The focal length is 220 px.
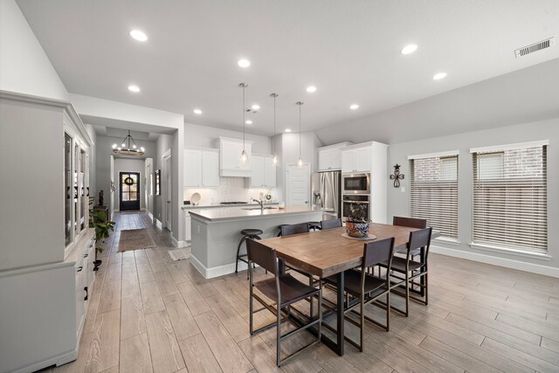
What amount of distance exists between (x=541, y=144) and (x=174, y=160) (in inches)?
269

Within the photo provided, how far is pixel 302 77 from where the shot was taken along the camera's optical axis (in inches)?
129

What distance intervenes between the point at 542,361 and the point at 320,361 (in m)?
1.76

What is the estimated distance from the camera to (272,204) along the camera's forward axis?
21.8 ft

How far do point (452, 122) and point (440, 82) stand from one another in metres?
1.14

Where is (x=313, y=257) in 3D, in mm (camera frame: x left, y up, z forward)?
(-276, -580, 1825)

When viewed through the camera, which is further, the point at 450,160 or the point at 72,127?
the point at 450,160

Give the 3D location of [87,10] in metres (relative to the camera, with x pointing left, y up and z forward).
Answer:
(1.74, 1.60, 2.02)

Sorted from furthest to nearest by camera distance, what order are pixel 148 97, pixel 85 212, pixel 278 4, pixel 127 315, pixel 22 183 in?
pixel 148 97 > pixel 85 212 > pixel 127 315 > pixel 278 4 > pixel 22 183

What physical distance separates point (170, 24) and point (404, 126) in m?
4.49

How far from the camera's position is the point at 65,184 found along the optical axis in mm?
1886

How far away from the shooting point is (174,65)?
2.96m

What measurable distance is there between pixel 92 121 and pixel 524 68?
276 inches

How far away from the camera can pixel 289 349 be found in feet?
6.12

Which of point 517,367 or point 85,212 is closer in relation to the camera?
point 517,367

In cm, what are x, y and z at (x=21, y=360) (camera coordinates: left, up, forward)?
(180, -121, 155)

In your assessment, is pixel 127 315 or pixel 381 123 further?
pixel 381 123

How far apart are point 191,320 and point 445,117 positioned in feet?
16.8

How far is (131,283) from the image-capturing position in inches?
123

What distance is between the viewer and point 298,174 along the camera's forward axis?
6516mm

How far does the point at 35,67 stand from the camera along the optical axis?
2.42 m

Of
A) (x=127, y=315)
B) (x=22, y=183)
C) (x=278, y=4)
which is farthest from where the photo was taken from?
(x=127, y=315)

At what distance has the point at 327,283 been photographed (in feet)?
7.77
